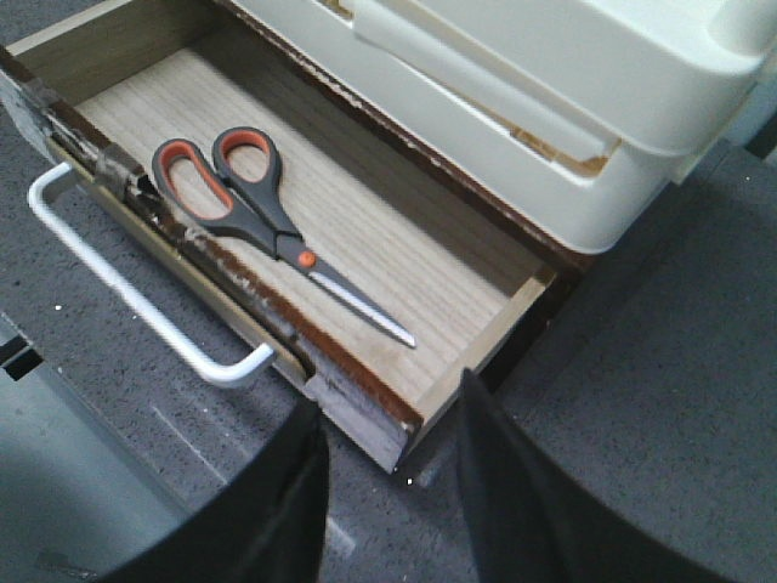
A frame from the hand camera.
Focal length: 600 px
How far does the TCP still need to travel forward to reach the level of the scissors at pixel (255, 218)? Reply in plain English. The along-axis distance from the fingertips to the scissors at pixel (255, 218) works out to 24.3 cm.
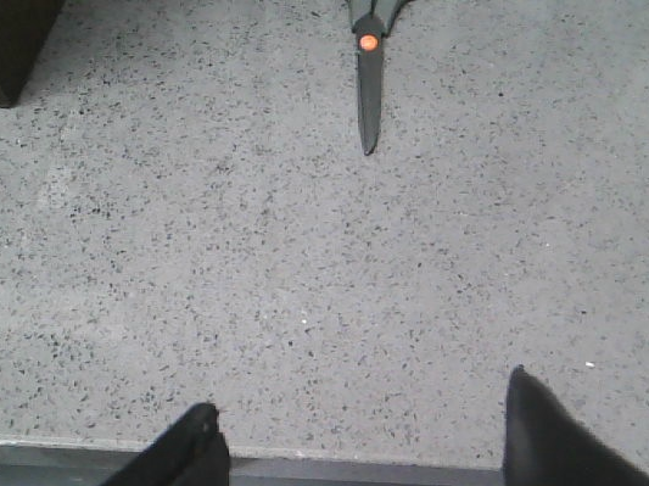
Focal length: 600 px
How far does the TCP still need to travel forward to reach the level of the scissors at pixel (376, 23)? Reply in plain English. The along-axis distance from the fingertips to the scissors at pixel (376, 23) works out to 29.5 cm.
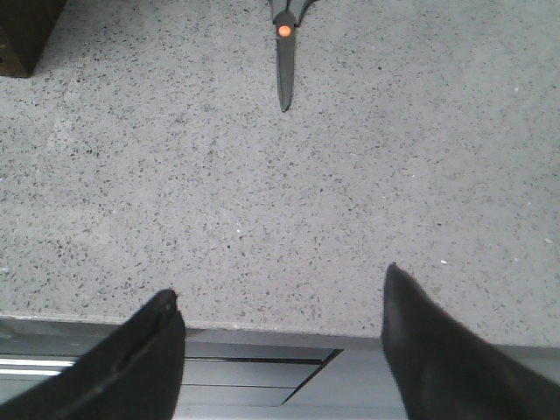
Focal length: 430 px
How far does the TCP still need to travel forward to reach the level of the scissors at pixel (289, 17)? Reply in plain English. The along-axis distance from the fingertips to the scissors at pixel (289, 17) works out to 29.5 cm.
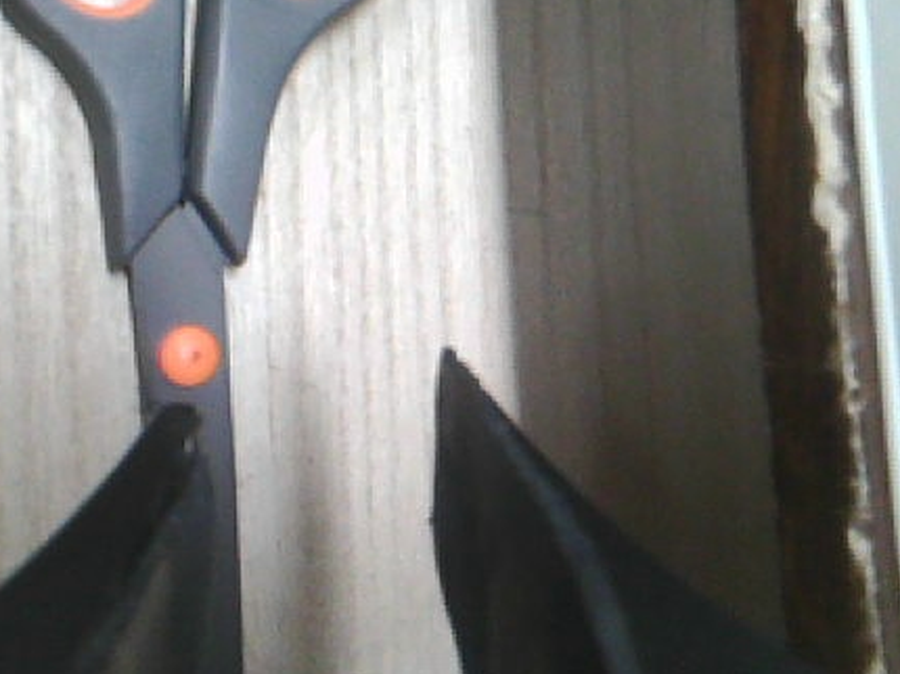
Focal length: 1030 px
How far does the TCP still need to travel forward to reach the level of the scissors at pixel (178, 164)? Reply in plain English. The along-axis distance from the fingertips to the scissors at pixel (178, 164) works out to 6.1 cm.
